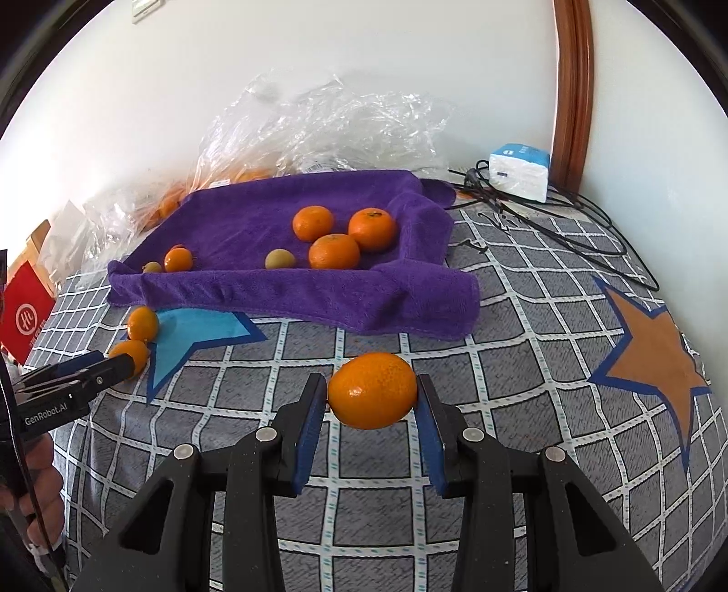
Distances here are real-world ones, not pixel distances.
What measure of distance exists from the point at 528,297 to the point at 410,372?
0.482ft

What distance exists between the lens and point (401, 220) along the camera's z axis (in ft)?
0.790

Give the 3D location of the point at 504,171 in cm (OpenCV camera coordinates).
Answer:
(19.1, -19.7, 33.1)

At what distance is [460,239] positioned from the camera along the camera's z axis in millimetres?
256

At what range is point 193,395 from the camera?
0.529ft

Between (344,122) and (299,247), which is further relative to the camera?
(344,122)

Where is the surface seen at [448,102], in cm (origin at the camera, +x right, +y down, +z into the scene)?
(12.1, -31.7, 33.0)

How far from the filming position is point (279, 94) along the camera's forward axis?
36.3 centimetres

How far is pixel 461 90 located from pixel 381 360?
1.646ft

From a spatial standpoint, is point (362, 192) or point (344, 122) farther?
point (344, 122)

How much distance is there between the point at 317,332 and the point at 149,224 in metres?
0.443

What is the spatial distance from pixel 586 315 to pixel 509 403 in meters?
0.115

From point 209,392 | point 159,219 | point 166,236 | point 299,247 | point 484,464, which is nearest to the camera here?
point 484,464

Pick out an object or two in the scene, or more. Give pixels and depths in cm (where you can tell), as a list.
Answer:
- purple towel (255, 214): 33.5 cm
- red bag (25, 312)

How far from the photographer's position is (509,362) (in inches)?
6.23

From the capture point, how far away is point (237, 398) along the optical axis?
161 millimetres

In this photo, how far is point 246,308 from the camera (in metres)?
0.211

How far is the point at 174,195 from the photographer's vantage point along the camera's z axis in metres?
0.399
